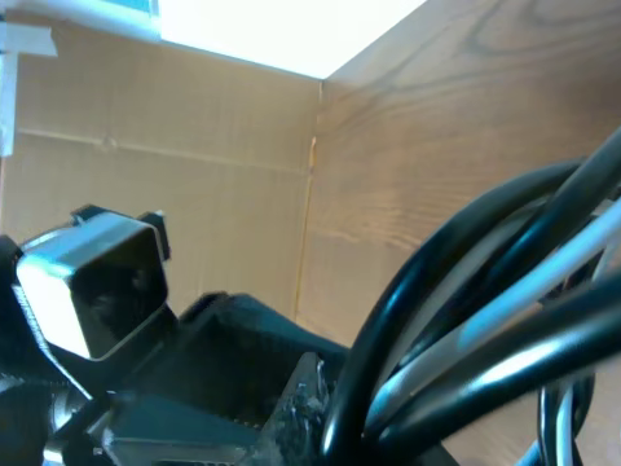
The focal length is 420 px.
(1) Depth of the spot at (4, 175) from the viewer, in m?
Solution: 0.763 m, roughly.
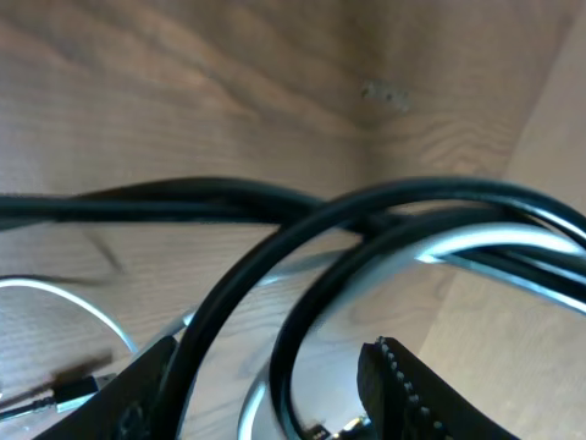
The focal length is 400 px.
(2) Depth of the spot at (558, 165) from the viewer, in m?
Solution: 0.694 m, roughly.
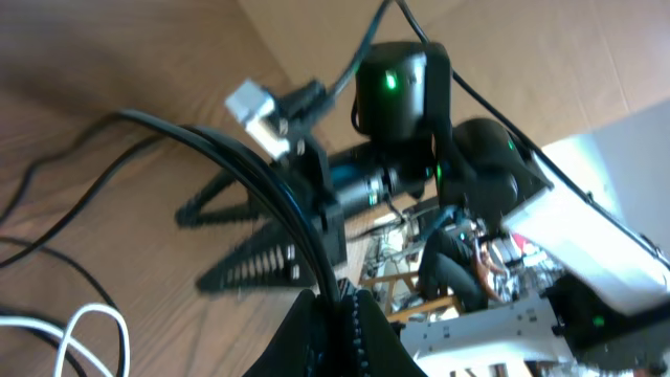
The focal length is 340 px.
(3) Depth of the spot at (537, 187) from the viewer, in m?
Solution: 0.261 m, roughly.
